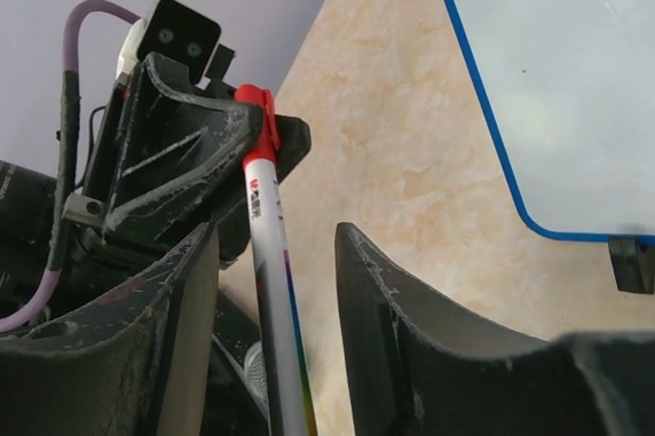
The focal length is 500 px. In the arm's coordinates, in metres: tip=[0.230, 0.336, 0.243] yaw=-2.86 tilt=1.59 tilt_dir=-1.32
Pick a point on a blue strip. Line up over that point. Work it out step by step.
Blue strip: pixel (568, 236)
Where the gripper would land: (278, 232)
Offset right in the picture ≈ 0.019 m
Offset up in the picture ≈ 0.077 m
Picture right, in the arm's axes = (cos(yaw), sin(yaw)) = (cos(-2.86), sin(-2.86)) = (-0.961, -0.278)
Picture up, in the arm's axes = (-sin(yaw), cos(yaw)) = (0.278, -0.961)
Move = offset right * picture right + offset up * picture up = 0.019 * (-0.961, -0.278) + 0.077 * (0.278, -0.961) = (0.003, -0.079) m
Target = tip + move = (0.230, 0.336) + (0.003, -0.079) = (0.233, 0.257) m
Distance to move = sqrt(0.003^2 + (-0.079)^2) = 0.079 m
Already lined up (within 0.02 m)? 0.079 >= 0.02, so no
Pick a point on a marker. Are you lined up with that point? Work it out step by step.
Marker: pixel (289, 390)
Where the gripper would land: (278, 232)
Offset right in the picture ≈ 0.007 m
Offset up in the picture ≈ -0.048 m
Picture right, in the arm's axes = (cos(yaw), sin(yaw)) = (cos(-2.86), sin(-2.86)) = (-0.961, -0.278)
Picture up, in the arm's axes = (-sin(yaw), cos(yaw)) = (0.278, -0.961)
Move = offset right * picture right + offset up * picture up = 0.007 * (-0.961, -0.278) + (-0.048) * (0.278, -0.961) = (-0.020, 0.044) m
Target = tip + move = (0.230, 0.336) + (-0.020, 0.044) = (0.210, 0.380) m
Distance to move = sqrt((-0.020)^2 + 0.044^2) = 0.048 m
Lined up (within 0.02 m)? 0.048 >= 0.02, so no
